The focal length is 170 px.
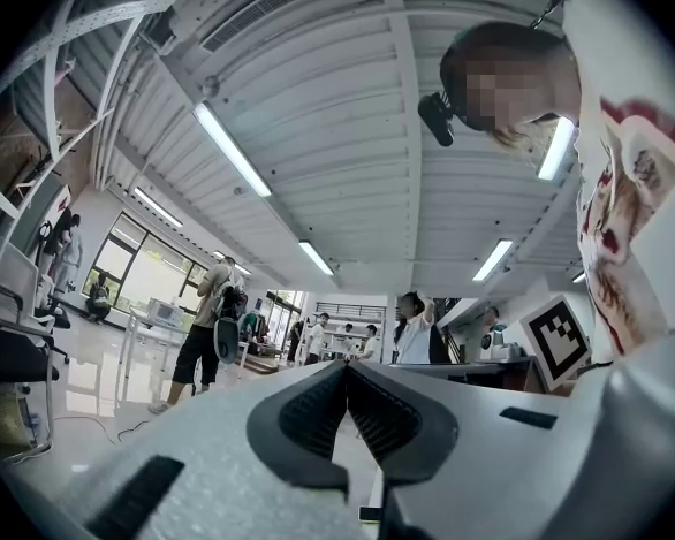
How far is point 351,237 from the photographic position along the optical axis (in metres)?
3.15

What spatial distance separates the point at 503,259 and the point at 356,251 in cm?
289.1

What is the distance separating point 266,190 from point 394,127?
5.111 feet

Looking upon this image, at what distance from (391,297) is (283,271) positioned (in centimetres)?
320.1

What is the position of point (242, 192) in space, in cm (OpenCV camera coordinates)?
(-153.0, -124.8, 249.6)

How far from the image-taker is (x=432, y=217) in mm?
2323

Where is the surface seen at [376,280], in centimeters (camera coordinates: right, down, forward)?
(104.5, 27.9, 461.9)

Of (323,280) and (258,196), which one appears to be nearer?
(258,196)

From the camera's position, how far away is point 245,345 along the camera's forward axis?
3444mm

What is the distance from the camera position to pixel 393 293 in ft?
15.00

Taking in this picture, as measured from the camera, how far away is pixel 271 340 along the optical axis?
21.063 feet

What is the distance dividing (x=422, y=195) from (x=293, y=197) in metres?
1.83

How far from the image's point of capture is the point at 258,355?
18.021 feet

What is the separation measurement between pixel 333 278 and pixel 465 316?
4897mm

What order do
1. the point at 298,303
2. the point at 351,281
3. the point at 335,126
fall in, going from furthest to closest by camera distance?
1. the point at 298,303
2. the point at 351,281
3. the point at 335,126

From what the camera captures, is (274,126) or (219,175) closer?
(274,126)

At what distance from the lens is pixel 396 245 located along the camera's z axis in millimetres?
3121

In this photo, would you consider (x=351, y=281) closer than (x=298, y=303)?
Yes

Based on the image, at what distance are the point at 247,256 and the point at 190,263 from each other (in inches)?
91.02

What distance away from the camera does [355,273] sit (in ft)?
14.51

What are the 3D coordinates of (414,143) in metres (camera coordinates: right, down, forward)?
(0.730, -1.241, 1.391)

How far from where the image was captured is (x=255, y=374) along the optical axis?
378.9 cm

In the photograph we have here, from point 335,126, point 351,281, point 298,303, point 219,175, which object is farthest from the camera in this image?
point 298,303
